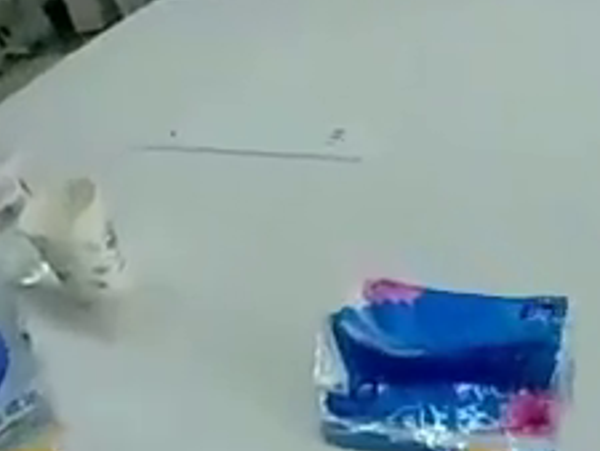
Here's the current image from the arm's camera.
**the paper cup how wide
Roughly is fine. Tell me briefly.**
The span of the paper cup from edge to edge is 2 in.

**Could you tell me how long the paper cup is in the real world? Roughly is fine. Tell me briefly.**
The actual length of the paper cup is close to 4 in.

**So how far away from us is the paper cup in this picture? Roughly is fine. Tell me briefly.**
From the lens, the paper cup is about 16 in away.

